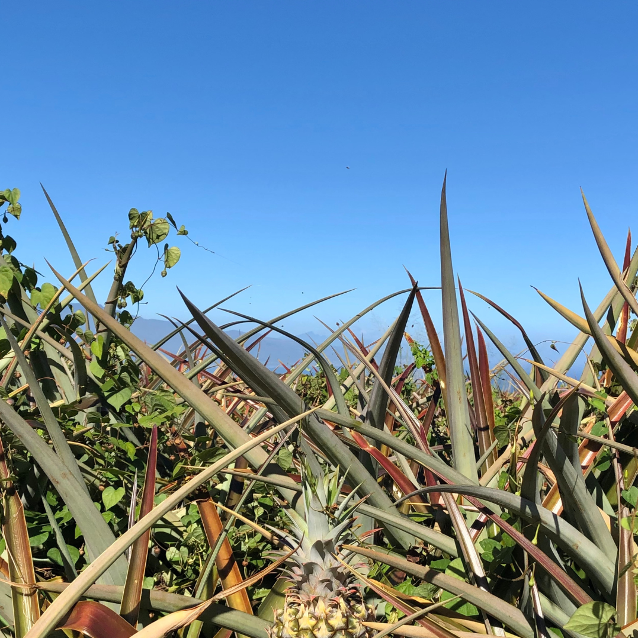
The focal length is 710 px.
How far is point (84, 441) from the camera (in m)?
1.145
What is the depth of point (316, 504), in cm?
83.5
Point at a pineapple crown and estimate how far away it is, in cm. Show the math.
Location: (320, 538)
Opposite edges: (317, 596), (323, 473)
Size in the image = √((323 - 317)² + (596 - 473)²) = 123 px
True size ≈ 14.6 cm
Depth = focal length × true size / size in the image = 710 × 14.6 / 123 = 84.3 cm
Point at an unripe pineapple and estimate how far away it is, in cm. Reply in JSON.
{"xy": [319, 630], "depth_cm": 77.1}
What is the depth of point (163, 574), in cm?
111.9
